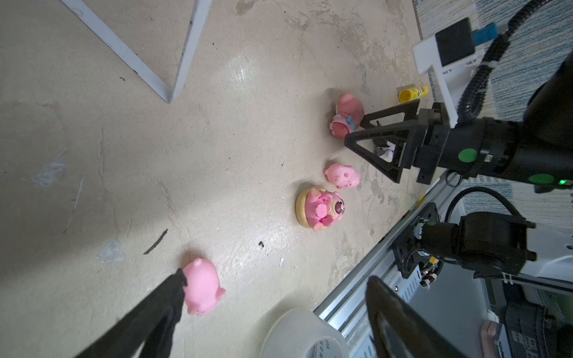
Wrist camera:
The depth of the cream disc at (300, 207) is 10.0 in.
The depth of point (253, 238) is 9.0 in.
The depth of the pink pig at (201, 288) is 6.8 in.
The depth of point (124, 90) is 6.9 in.
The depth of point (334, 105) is 12.7 in.
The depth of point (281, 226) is 9.8 in.
